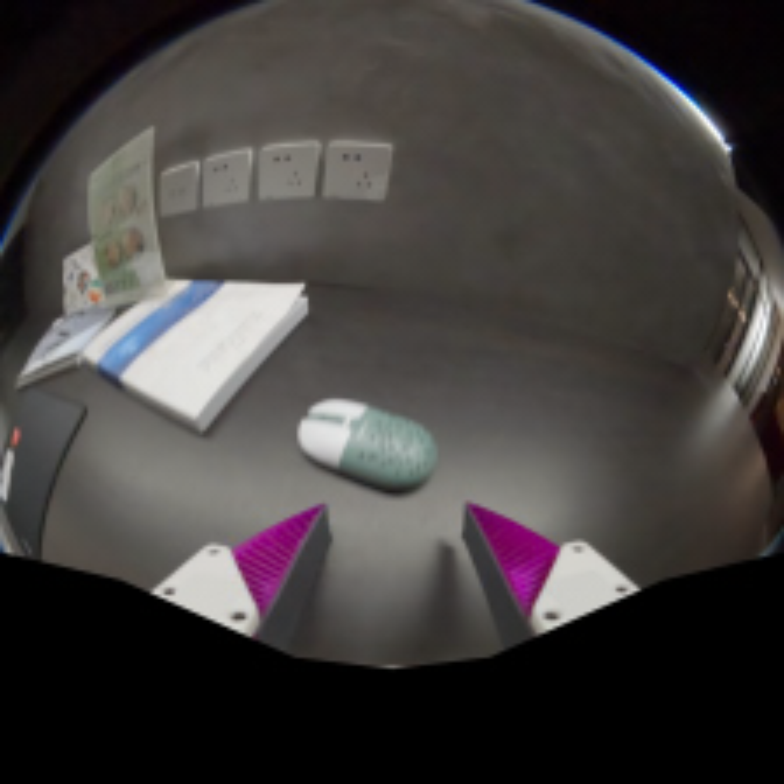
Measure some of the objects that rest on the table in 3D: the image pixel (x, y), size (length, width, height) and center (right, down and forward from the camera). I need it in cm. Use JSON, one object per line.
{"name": "green and white mouse", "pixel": [365, 442], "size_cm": [10.6, 5.7, 2.7], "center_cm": [-1.9, 4.2, 23.6]}

